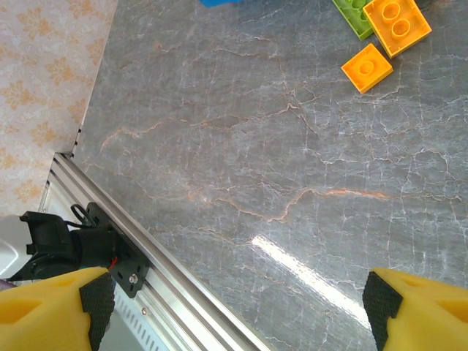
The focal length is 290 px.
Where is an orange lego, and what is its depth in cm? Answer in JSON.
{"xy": [368, 67], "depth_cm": 25.7}
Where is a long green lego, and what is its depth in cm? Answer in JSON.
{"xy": [358, 18], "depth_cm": 26.6}
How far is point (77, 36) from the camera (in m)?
0.596
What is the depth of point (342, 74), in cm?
28.1
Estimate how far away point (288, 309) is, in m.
0.295
